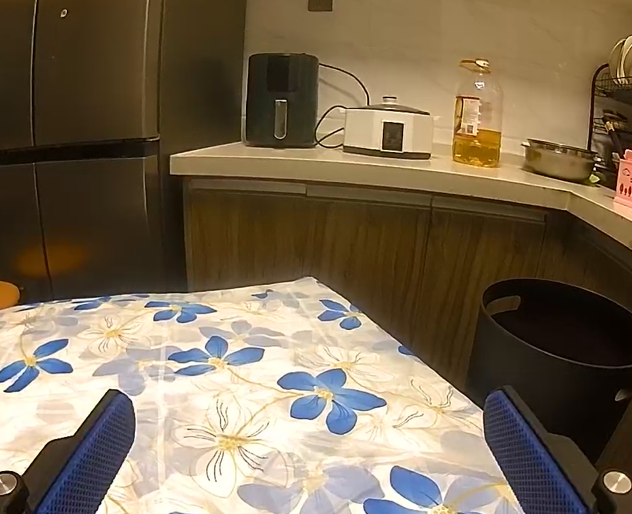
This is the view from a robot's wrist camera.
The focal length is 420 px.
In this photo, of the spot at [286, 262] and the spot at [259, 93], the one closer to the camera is the spot at [286, 262].
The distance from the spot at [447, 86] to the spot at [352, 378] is 1.259 metres.
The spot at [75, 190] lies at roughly 0.921 metres from the camera.
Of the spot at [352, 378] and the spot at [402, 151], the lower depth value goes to the spot at [352, 378].
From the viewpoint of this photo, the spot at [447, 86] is 1.356 metres away.
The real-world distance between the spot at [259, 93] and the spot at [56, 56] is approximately 0.616 metres.
